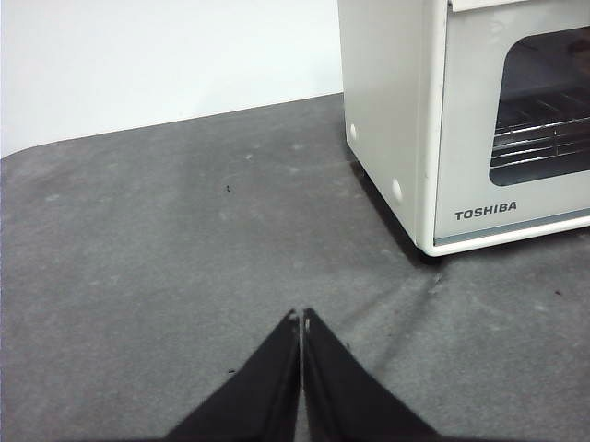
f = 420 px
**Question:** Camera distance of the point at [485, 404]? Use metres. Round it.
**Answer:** 0.22

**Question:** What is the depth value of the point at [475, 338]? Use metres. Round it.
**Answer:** 0.25

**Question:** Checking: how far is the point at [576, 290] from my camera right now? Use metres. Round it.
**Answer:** 0.28

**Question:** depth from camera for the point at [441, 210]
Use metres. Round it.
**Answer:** 0.27

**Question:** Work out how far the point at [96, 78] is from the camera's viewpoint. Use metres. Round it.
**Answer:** 0.64

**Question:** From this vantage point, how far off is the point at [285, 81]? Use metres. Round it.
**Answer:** 0.68

